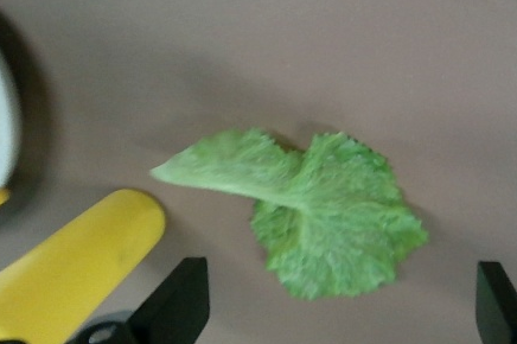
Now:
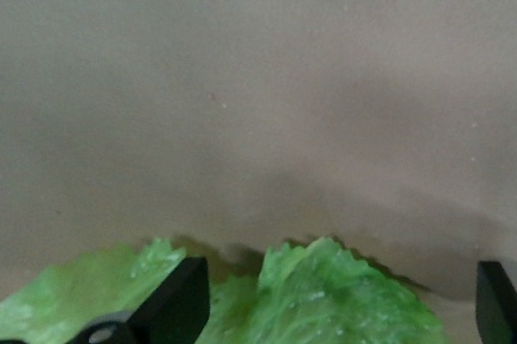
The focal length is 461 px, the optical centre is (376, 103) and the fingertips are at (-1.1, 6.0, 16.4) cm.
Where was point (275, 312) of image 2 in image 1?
[315, 167]
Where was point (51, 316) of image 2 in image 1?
[206, 160]
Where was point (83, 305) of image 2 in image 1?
[220, 157]
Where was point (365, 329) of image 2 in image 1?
[356, 180]
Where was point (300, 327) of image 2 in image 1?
[325, 177]
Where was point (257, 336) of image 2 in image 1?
[307, 177]
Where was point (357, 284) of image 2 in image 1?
[354, 157]
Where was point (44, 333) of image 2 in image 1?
[203, 168]
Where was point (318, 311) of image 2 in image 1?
[334, 170]
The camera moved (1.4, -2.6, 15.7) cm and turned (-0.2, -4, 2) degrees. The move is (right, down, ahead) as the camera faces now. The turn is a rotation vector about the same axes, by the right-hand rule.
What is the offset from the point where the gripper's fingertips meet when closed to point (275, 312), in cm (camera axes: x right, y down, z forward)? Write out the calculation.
In image 1: (315, 167)
Lens distortion: small
With the camera's turn undone = (315, 167) rotated by (0.2, 4, -2) degrees = (350, 166)
Shift in y = 166 − 312 = -146 px
Pixels from centre = 166 − 103 = 63 px
Depth = (focal length × move down − pixels from centre × move ahead) ÷ shift = (461 × (-2.6) − 63 × 15.7) ÷ (-146) = (-1198.6 − 989.1) ÷ (-146) = -2187.7 ÷ (-146) = 15.0 cm
Right of the camera = (x − centre x) × depth ÷ focal length = (275 − 376) × 15.0 ÷ 461 = -3.3 cm
Down from the camera = (y − centre y) × depth ÷ focal length = (312 − 103) × 15.0 ÷ 461 = 6.8 cm
From the fingertips = (right, down, depth) − fingertips = (-3.3, 6.8, 15.0) − (-1.1, 6.0, 16.4) = (-2.2, 0.8, -1.4) cm
Between the fingers? maybe
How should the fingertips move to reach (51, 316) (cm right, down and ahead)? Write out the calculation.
In image 1: (206, 160)
Lens distortion: small
With the camera's turn undone = (206, 160) rotated by (0.2, 4, -2) degrees = (244, 162)
Shift in x = 244 − 51 = 193 px
Pixels from centre = 244 − 376 = -132 px
Depth = (focal length × move right − pixels from centre × move ahead) ÷ shift = (461 × 1.4 − (-132) × 15.7) ÷ 193 = (645.4 − (-2072.4)) ÷ 193 = 2717.8 ÷ 193 = 14.1 cm
Right of the camera ≈ -10.1 cm
Down from the camera ≈ 6.6 cm
From the fingertips = (right, down, depth) − fingertips = (-10.1, 6.6, 14.1) − (-1.1, 6.0, 16.4) = (-9.0, 0.6, -2.3) cm
Between the fingers? no
